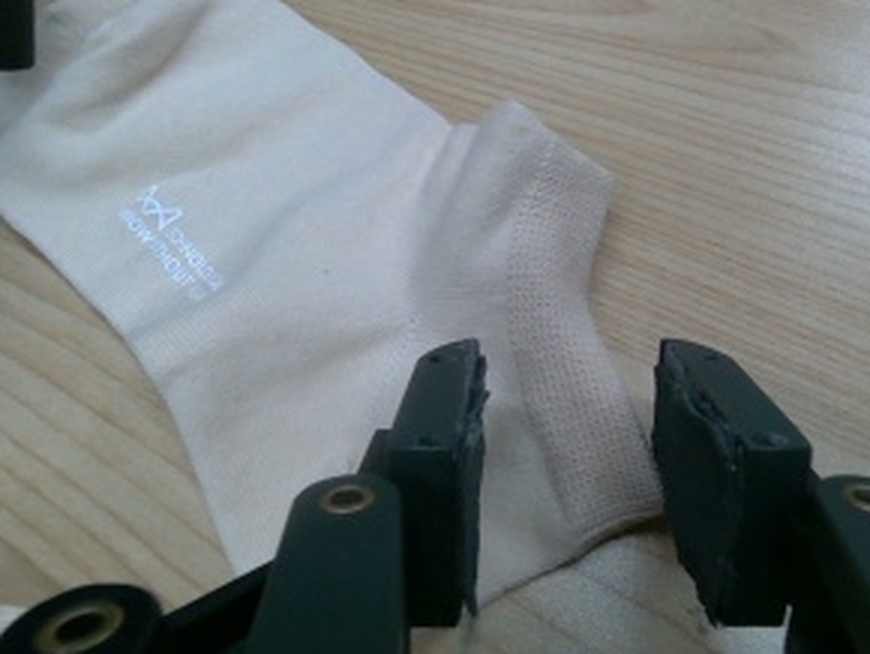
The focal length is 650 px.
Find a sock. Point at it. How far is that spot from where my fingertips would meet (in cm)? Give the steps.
Where the fingertips would meet: pixel (568, 409), depth ≈ 11.2 cm
Sock: pixel (295, 232), depth ≈ 13.8 cm
Forward = object depth - fingertip depth = 13.8 - 11.2 = 2.6 cm
Right of the fingertips ≈ -5.6 cm
Down from the fingertips ≈ -3.6 cm
Straight-line distance = sqrt(forward^2 + right^2 + down^2) = sqrt(2.6^2 + (-5.6)^2 + (-3.6)^2) = 7.1 cm
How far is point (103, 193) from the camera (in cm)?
14.8
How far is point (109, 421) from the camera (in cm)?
12.2
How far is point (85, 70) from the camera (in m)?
0.166
